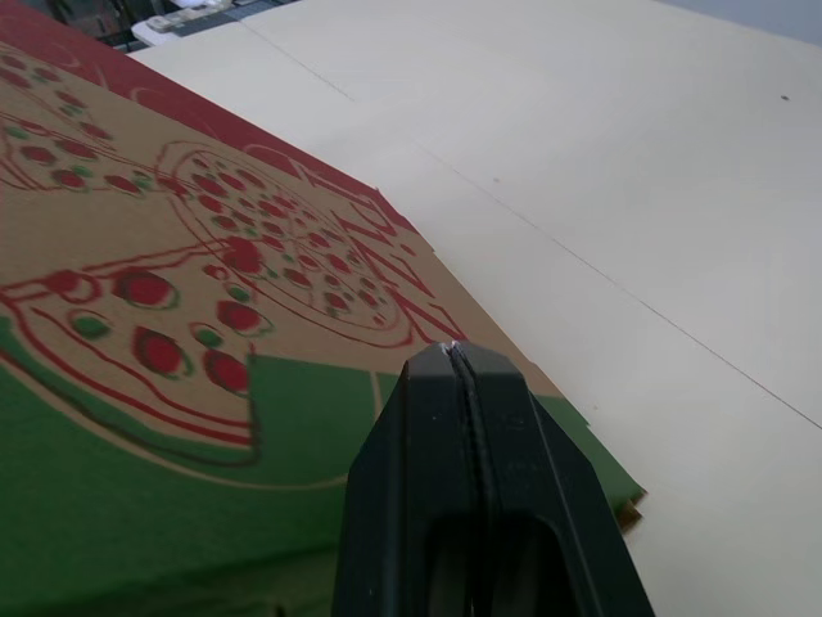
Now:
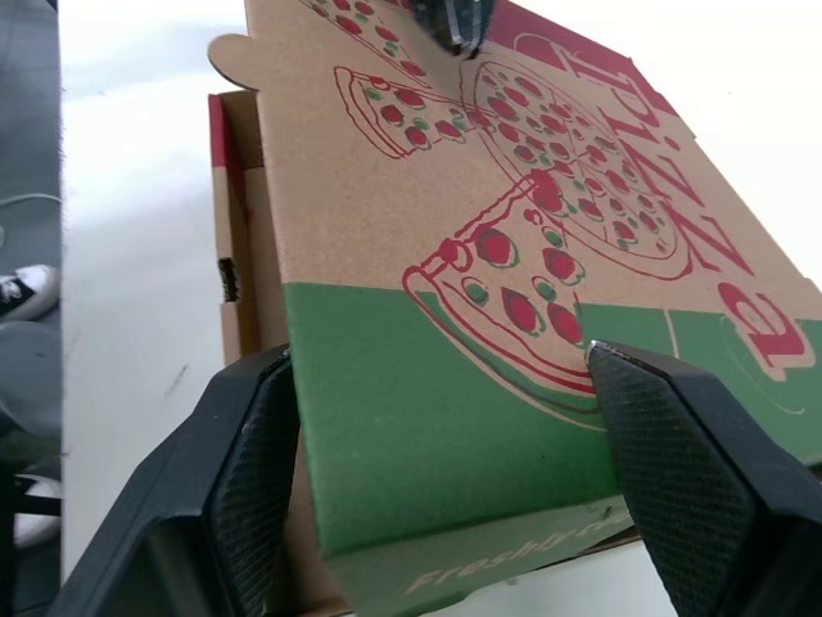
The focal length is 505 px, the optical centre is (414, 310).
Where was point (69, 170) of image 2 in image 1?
out of view
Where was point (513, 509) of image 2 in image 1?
moved
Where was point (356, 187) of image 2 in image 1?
out of view
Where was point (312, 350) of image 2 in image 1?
out of view
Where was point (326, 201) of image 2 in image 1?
out of view
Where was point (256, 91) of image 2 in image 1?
out of view
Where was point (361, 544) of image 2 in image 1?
out of view
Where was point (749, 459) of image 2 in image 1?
on the gripper
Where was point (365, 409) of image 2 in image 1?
out of view
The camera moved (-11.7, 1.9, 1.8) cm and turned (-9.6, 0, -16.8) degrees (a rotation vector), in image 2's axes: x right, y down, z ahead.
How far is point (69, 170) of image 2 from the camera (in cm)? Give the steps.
In image 1: out of view, so can't triangulate
Depth ≈ 24.0 cm
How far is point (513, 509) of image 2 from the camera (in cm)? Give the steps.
In image 1: it moved, so can't triangulate
Depth ≈ 8.1 cm
